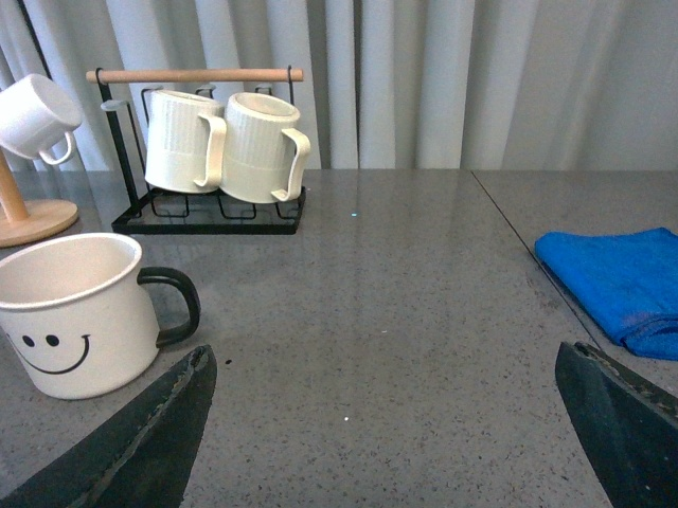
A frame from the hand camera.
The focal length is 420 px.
The small white cup @ column 186, row 126: how far in front of the fingers, along the direction the hand points?
approx. 36.8 centimetres
How far are the fingers' ends from the blue cloth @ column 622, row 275?
approx. 38.5 centimetres
What's the horizontal offset of the small white cup @ column 186, row 126 from the tool tip in this view?
16.7 centimetres left
